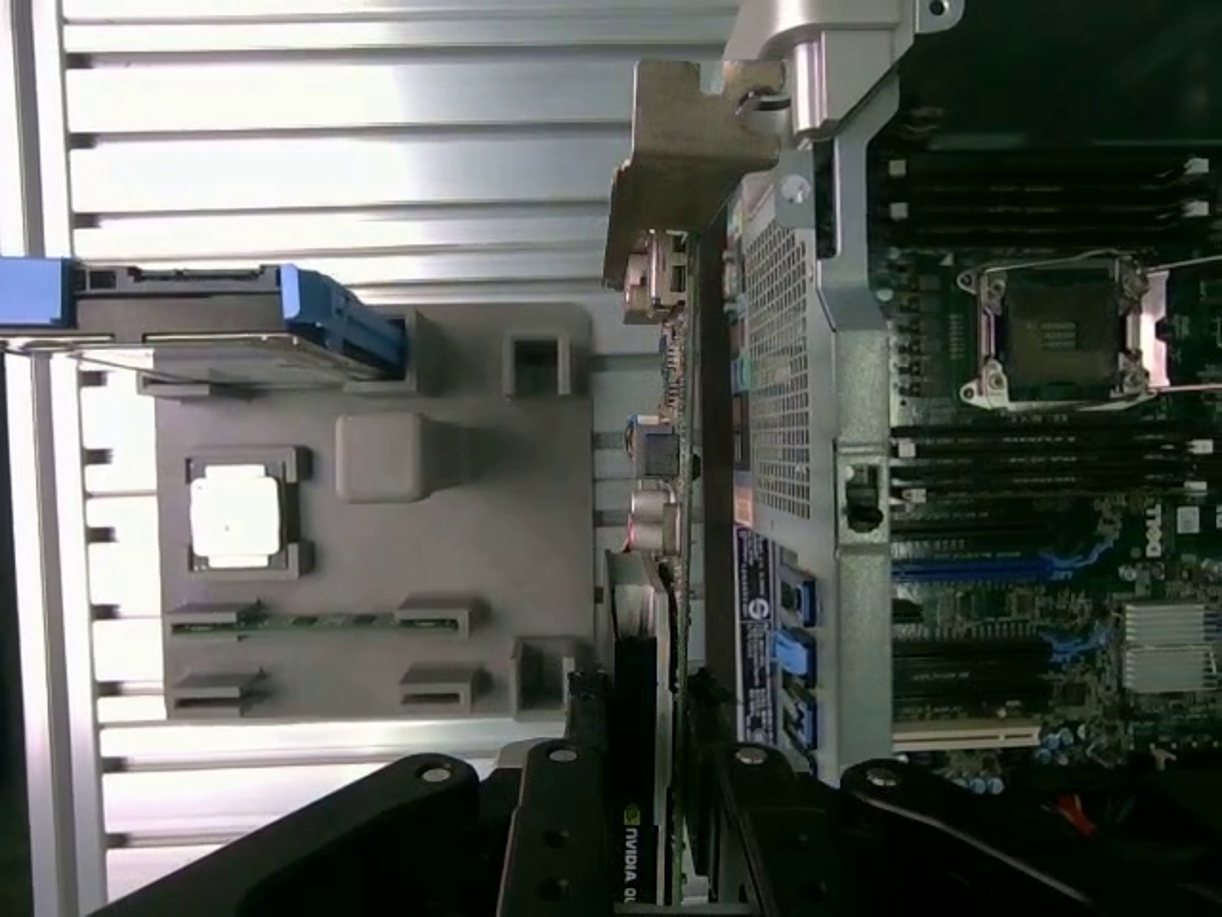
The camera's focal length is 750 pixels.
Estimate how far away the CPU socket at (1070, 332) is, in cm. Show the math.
Physical size ≈ 8.5 cm
Opposite edges: (978, 336), (1149, 330)
Apparent size = √((1149 - 978)² + (336 - 330)²) = 171 px
Depth = focal length × physical size / apparent size = 750 × 8.5 / 171 = 37.3 cm
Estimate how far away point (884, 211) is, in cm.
35.6
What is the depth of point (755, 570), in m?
0.373
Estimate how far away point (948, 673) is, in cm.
37.4
